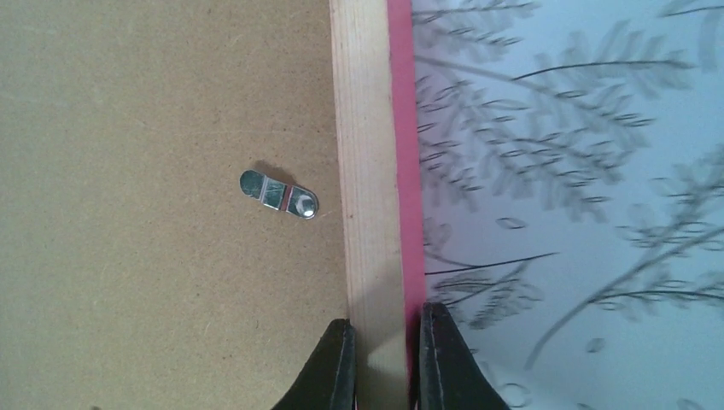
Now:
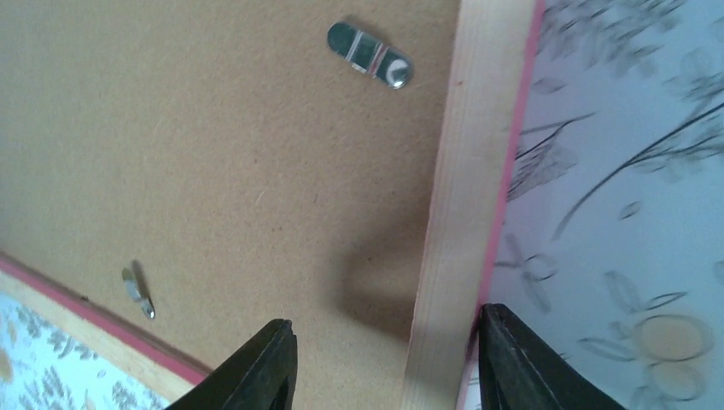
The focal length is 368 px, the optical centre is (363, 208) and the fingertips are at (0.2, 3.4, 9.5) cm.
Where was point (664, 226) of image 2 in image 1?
[628, 362]
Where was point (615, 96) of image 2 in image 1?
[574, 237]
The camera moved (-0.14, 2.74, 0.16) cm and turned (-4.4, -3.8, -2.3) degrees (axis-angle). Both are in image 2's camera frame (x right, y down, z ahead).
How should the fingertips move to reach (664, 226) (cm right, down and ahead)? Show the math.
In image 1: (628, 362)
Lens distortion: small
With the camera's turn undone = (628, 362) rotated by (4.4, 3.8, 2.3) degrees = (652, 348)
Shift in y = 348 − 226 = 122 px
Pixels from centre = 348 − 208 = 140 px
Depth = (focal length × move down − pixels from centre × move ahead) ÷ shift = (368 × 2.74 − 140 × 0.16) ÷ 122 = (1008.32 − 22.4) ÷ 122 = 985.92 ÷ 122 = 8.1 cm
Right of the camera = (x − centre x) × depth ÷ focal length = (664 − 363) × 8.1 ÷ 368 = 6.6 cm
Down from the camera = (y − centre y) × depth ÷ focal length = (226 − 208) × 8.1 ÷ 368 = 0.4 cm
From the fingertips = (right, down, depth) − fingertips = (6.6, 0.4, 8.1) − (0.2, 3.4, 9.5) = (6.4, -3.0, -1.4) cm
Would closing now pinch that exact spot? no
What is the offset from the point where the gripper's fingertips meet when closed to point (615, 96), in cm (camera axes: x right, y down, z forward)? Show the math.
In image 1: (574, 237)
Lens distortion: small
With the camera's turn undone = (574, 237) rotated by (4.4, 3.8, 2.3) degrees = (606, 219)
Shift in y = 219 − 96 = 123 px
Pixels from centre = 219 − 208 = 11 px
Depth = (focal length × move down − pixels from centre × move ahead) ÷ shift = (368 × 2.74 − 11 × 0.16) ÷ 123 = (1008.32 − 1.76) ÷ 123 = 1006.56 ÷ 123 = 8.2 cm
Right of the camera = (x − centre x) × depth ÷ focal length = (615 − 363) × 8.2 ÷ 368 = 5.6 cm
Down from the camera = (y − centre y) × depth ÷ focal length = (96 − 208) × 8.2 ÷ 368 = -2.5 cm
From the fingertips = (right, down, depth) − fingertips = (5.6, -2.5, 8.2) − (0.2, 3.4, 9.5) = (5.4, -5.9, -1.3) cm
Would closing now pinch that exact spot? no
